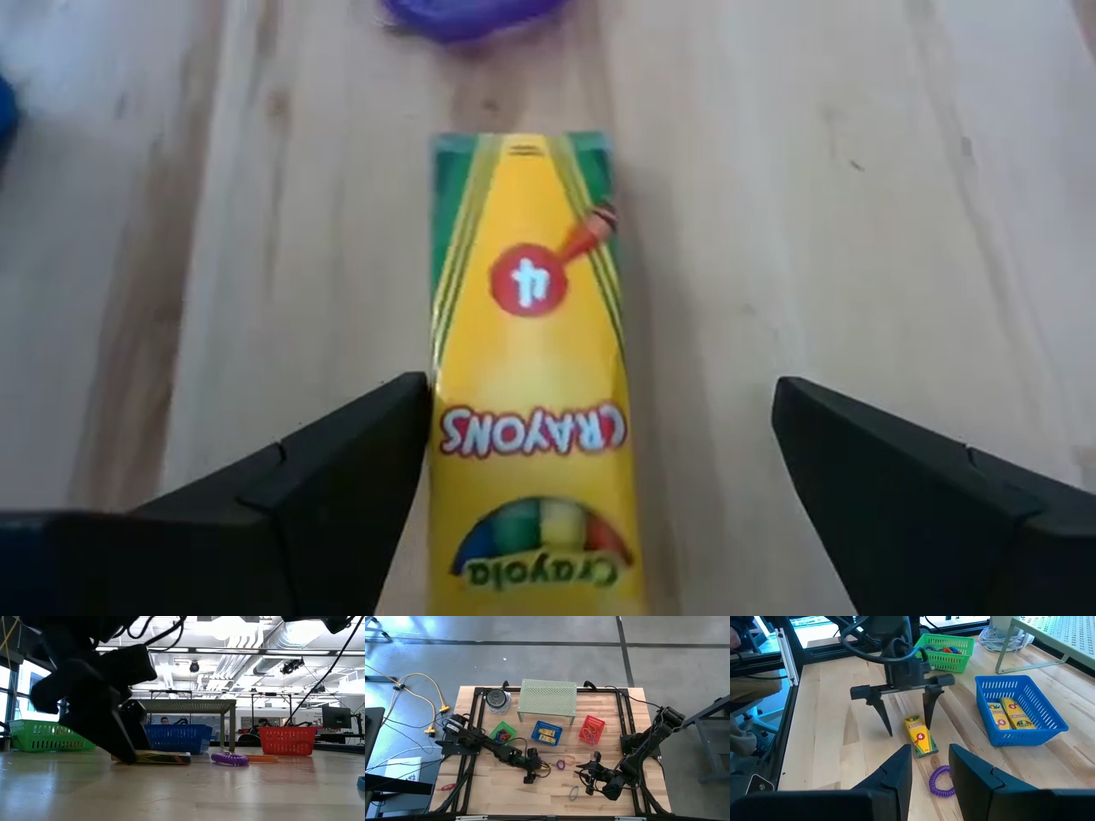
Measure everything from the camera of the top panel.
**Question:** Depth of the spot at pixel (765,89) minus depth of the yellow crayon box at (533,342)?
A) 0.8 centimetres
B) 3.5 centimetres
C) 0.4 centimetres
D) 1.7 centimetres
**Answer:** B) 3.5 centimetres

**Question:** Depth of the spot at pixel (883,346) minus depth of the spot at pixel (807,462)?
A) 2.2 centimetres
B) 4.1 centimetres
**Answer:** A) 2.2 centimetres

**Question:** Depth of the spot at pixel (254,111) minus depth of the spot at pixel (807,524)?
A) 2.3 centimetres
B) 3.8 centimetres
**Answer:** A) 2.3 centimetres

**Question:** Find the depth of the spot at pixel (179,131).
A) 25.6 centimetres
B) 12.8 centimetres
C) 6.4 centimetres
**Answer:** B) 12.8 centimetres

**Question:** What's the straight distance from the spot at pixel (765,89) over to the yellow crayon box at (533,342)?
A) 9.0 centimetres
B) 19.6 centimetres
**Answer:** A) 9.0 centimetres

